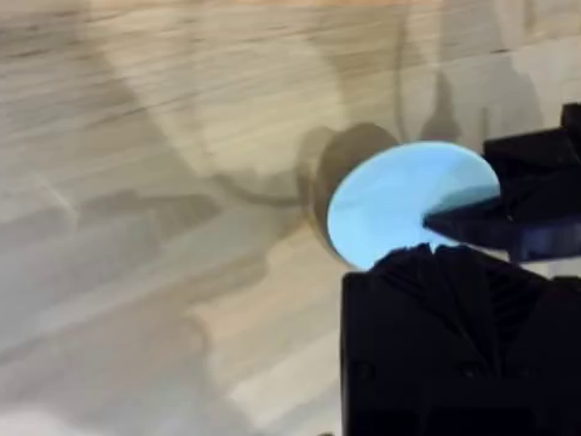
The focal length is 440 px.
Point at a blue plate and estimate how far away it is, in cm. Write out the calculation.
Pixel: (423, 177)
Endpoints: (326, 223), (495, 175)
Size in the image = √((495 - 326)² + (223 - 175)²) = 176 px
True size ≈ 10.9 cm
Depth = focal length × true size / size in the image = 440 × 10.9 / 176 = 27.2 cm
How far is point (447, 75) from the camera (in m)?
0.346
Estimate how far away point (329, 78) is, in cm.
27.5
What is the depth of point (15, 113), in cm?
17.9
